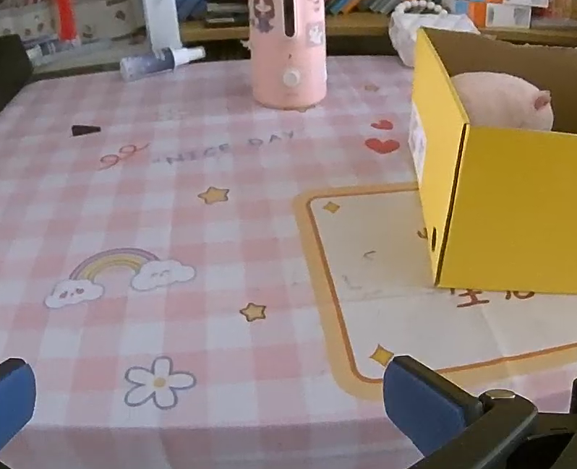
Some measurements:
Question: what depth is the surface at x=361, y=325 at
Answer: Depth: 323 mm.

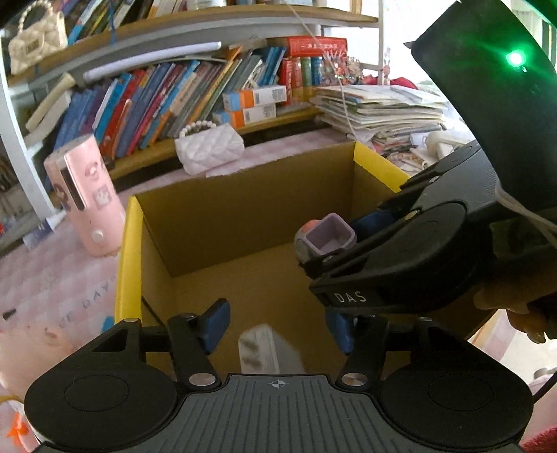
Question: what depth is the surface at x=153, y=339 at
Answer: Depth: 84 mm.

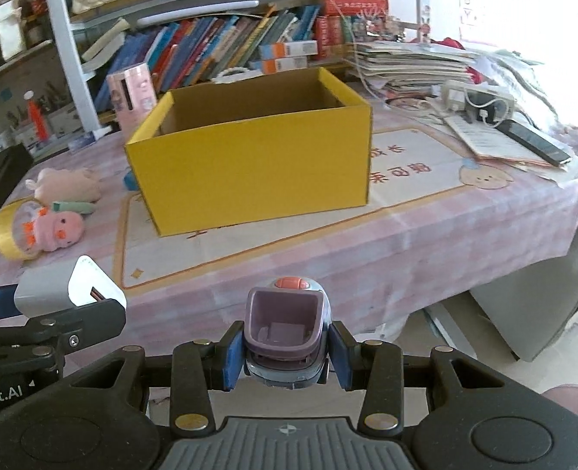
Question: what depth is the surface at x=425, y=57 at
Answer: Depth: 595 mm.

